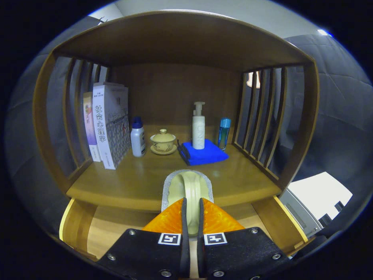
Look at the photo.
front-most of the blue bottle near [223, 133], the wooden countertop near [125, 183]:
the wooden countertop
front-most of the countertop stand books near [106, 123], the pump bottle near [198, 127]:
the countertop stand books
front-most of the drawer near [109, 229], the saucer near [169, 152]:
the drawer
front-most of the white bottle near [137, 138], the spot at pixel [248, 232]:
the spot at pixel [248, 232]
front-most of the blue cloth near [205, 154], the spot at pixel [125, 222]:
the spot at pixel [125, 222]
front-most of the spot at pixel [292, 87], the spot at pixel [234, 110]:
the spot at pixel [234, 110]
